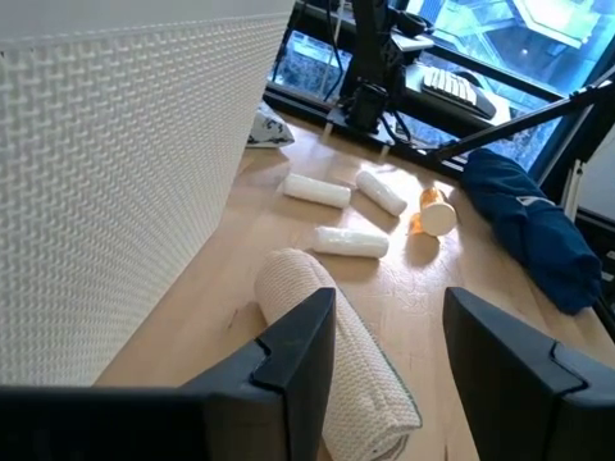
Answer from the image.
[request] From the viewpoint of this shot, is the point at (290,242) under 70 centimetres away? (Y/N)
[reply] Y
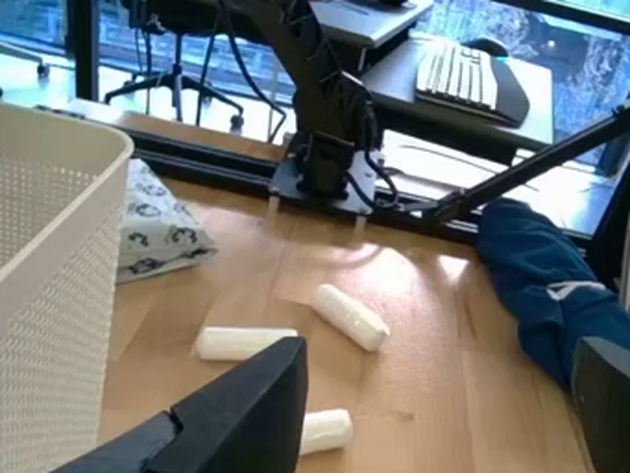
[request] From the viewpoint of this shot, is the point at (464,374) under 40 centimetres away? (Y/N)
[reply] N
